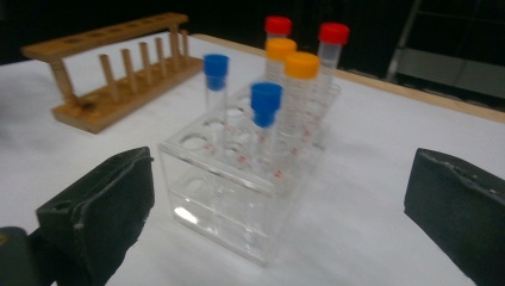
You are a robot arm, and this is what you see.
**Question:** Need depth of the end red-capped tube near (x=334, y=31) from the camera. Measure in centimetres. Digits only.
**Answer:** 19.9

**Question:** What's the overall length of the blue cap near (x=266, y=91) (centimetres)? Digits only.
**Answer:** 2.2

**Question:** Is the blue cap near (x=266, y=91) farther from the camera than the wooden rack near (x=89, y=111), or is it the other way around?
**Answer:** wooden rack

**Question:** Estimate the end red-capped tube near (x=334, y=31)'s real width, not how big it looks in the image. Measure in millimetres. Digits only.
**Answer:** 22

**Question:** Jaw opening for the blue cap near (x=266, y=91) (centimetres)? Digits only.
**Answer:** 1.4

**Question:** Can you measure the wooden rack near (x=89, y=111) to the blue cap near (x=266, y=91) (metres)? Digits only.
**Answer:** 0.264

